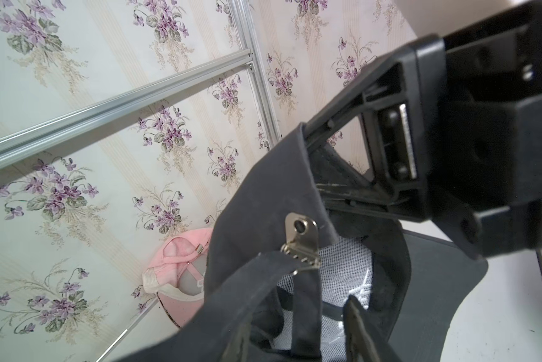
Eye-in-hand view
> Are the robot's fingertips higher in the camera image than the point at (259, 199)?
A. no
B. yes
A
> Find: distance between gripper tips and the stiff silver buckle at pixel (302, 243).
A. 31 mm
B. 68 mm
A
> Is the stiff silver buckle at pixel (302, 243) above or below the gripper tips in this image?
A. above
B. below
A
